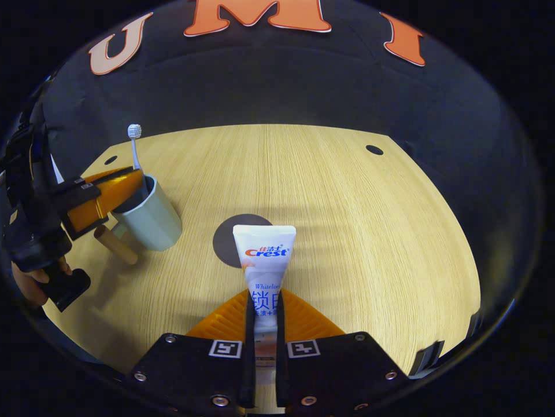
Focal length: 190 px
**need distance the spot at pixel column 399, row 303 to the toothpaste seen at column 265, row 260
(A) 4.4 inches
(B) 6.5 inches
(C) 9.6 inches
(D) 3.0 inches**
C

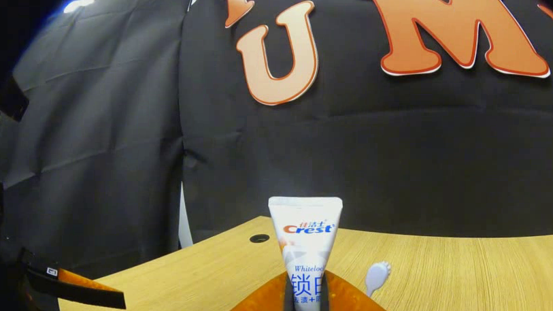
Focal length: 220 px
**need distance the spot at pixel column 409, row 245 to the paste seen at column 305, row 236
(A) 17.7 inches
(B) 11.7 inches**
A

